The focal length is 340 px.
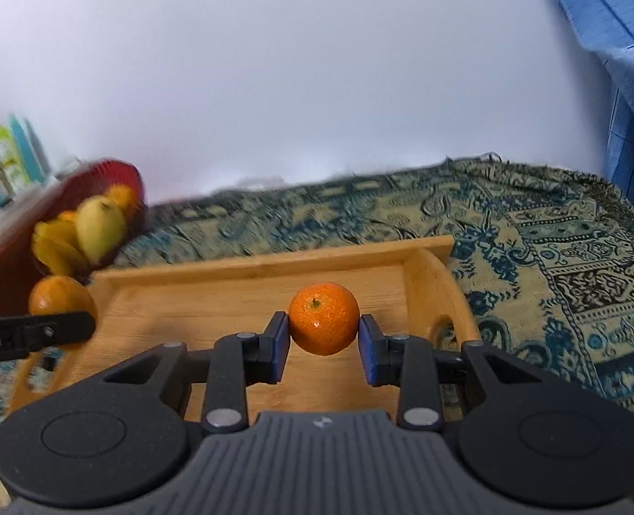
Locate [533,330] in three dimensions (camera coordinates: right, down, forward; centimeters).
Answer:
(14.8, 5.2, 19.5)

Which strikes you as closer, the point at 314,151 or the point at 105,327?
the point at 105,327

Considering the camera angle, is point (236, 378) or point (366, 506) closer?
point (366, 506)

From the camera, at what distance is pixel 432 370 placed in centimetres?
7.8

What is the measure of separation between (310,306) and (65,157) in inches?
30.92

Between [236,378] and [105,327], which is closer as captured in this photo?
[236,378]

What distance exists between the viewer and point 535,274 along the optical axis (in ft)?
0.769

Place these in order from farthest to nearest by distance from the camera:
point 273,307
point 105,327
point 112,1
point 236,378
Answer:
point 112,1 > point 105,327 > point 273,307 > point 236,378

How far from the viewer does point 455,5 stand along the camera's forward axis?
0.352 meters

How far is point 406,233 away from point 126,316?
0.287 metres

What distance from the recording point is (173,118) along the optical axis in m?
0.525

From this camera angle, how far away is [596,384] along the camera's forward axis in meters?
0.148

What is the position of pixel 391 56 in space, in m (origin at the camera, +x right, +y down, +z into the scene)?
(0.108, -0.290, 0.420)

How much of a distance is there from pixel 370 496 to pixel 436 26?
1.714 ft

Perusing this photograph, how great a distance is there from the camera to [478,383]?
70 mm

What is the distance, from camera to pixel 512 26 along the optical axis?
0.350m

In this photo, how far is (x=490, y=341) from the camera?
0.199 meters

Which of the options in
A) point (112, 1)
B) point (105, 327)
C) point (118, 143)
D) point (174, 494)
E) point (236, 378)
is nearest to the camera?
point (174, 494)

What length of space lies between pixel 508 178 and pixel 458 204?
0.287 ft

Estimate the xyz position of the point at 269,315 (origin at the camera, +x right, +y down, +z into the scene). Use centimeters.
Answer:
(-3.6, 4.5, 25.8)

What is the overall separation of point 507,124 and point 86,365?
25.04 inches

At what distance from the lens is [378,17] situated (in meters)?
0.386

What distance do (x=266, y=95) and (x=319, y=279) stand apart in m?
0.351
